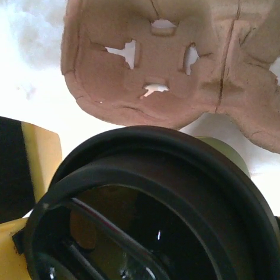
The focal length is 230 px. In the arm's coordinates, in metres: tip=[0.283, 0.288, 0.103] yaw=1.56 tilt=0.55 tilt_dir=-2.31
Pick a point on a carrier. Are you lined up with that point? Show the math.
Carrier: at (204, 67)
Where the gripper would land: (208, 176)
Gap right in the picture ≈ 0.001 m
Gap up in the picture ≈ 0.076 m
Picture right, in the arm's axes = (cos(yaw), sin(yaw)) = (cos(1.56), sin(1.56)) = (0.011, 1.000)
Picture up, in the arm's axes = (-sin(yaw), cos(yaw)) = (-1.000, 0.011)
Move = gap right * picture right + gap up * picture up = 0.001 * (0.011, 1.000) + 0.076 * (-1.000, 0.011) = (-0.076, 0.002) m
New position = tip + move = (0.283, 0.288) + (-0.076, 0.002) = (0.207, 0.290) m
Distance to move = sqrt((-0.076)^2 + 0.002^2) = 0.076 m
Lined up (within 0.02 m)? 0.076 >= 0.02, so no
